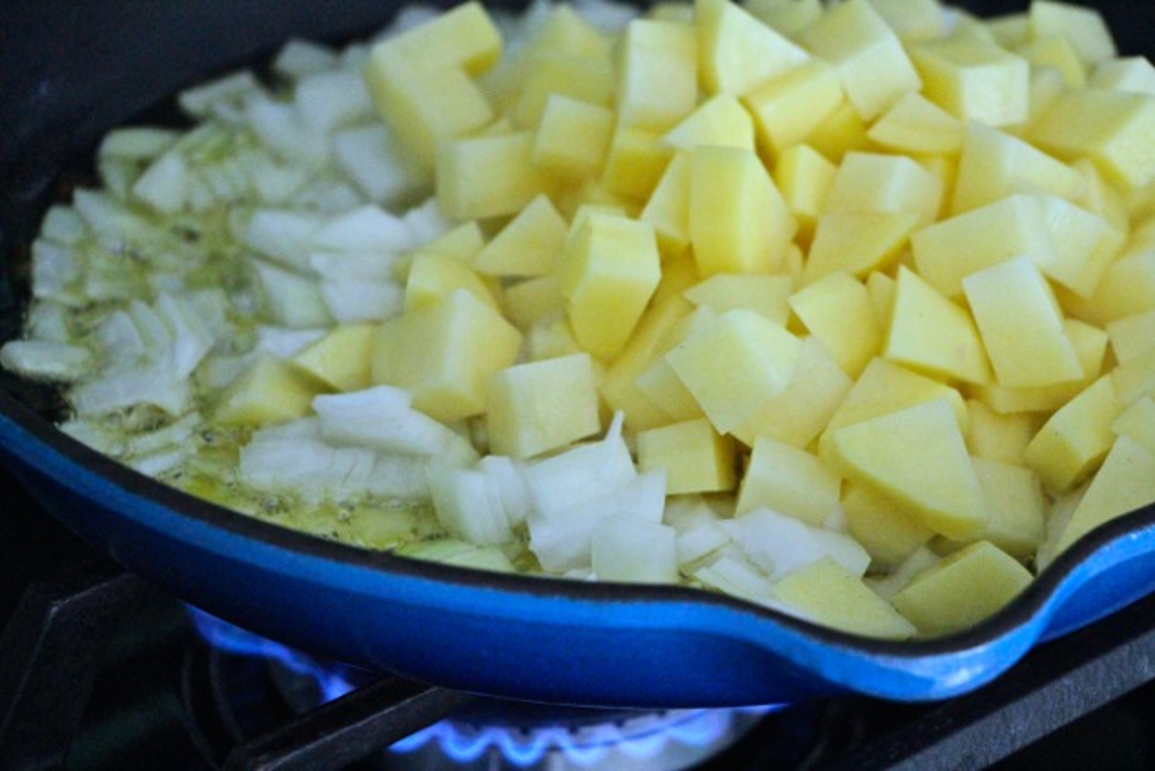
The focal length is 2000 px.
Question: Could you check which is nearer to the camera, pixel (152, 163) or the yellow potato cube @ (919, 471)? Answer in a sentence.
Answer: For pixel (152, 163) versus the yellow potato cube @ (919, 471), closer to the camera is the yellow potato cube @ (919, 471).

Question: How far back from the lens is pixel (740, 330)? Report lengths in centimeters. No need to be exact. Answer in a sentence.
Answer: The camera is separated from pixel (740, 330) by 29 centimeters.

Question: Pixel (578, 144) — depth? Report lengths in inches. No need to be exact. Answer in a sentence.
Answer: In this image, the depth of pixel (578, 144) is roughly 13 inches.

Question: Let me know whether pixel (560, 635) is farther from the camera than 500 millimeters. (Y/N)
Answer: N

